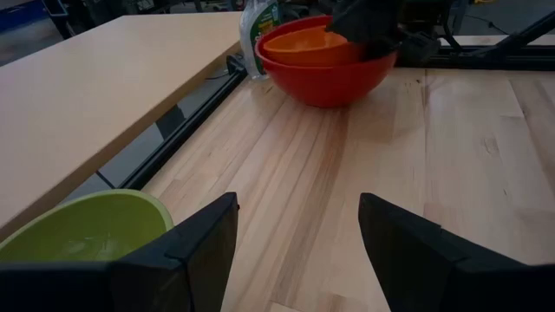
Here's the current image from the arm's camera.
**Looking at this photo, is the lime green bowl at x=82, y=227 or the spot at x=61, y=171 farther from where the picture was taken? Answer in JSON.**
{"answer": "spot at x=61, y=171"}

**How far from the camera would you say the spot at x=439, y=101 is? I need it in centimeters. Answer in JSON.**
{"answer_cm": 48.1}

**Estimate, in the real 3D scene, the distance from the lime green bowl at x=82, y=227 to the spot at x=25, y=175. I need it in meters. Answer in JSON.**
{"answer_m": 0.219}

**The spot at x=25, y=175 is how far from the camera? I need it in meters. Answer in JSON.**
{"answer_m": 0.429}

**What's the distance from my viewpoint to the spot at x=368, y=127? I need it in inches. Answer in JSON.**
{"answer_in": 17.9}

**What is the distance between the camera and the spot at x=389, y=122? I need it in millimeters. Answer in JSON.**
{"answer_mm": 457}

